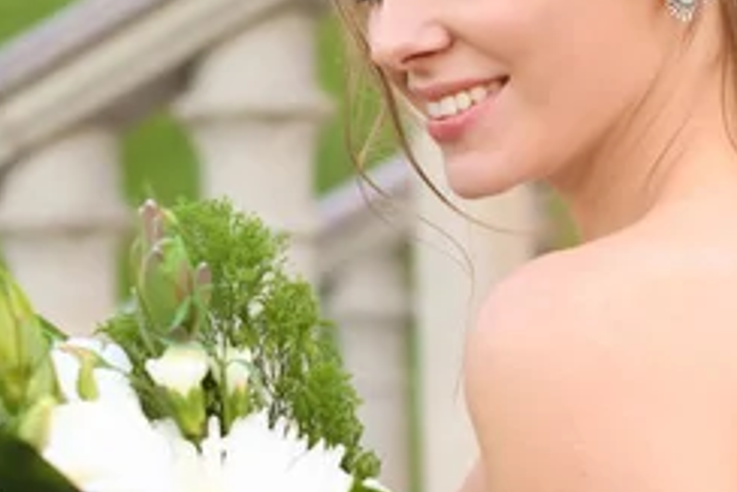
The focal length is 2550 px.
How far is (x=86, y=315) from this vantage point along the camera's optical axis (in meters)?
3.22

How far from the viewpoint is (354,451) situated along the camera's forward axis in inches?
67.0

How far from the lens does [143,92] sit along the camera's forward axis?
3198mm

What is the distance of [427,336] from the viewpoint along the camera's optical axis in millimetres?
3087

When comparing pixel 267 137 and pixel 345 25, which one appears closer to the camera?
pixel 345 25

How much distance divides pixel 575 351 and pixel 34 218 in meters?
1.72

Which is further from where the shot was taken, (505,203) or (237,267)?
(505,203)

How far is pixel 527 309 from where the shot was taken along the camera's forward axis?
5.28 feet

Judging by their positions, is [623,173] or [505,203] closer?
[623,173]

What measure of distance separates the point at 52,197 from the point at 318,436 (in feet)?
5.25

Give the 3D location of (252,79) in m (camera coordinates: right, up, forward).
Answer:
(-0.14, 0.21, 3.17)

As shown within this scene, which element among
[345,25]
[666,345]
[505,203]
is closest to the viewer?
[666,345]

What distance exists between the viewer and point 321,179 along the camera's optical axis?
345 inches

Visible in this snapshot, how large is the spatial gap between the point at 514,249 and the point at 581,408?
1459mm

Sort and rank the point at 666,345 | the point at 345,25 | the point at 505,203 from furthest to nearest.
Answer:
1. the point at 505,203
2. the point at 345,25
3. the point at 666,345

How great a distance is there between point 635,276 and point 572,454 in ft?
0.46

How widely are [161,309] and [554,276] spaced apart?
0.25 meters

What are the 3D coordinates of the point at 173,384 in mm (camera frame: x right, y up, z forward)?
(-121, -86, 1585)

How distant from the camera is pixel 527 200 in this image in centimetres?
302

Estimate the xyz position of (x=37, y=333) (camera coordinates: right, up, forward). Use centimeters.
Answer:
(-20, -5, 153)

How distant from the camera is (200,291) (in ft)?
5.39

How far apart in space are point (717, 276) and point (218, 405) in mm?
338

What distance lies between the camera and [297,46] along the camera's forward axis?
10.4 feet
